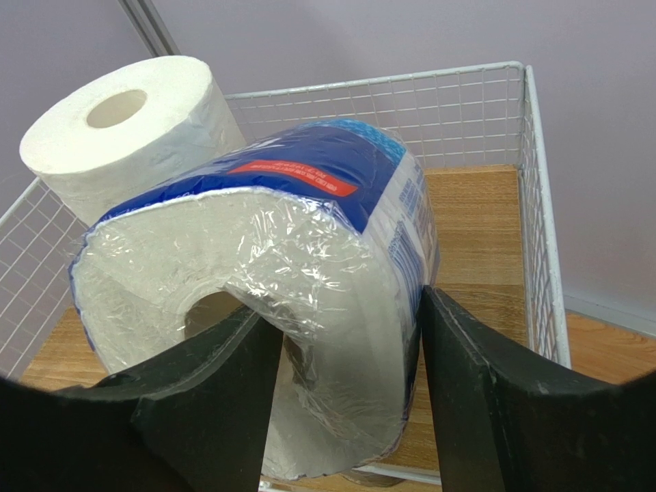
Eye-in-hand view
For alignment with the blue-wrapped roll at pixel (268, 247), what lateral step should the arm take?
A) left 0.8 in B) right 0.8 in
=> A) left 0.8 in
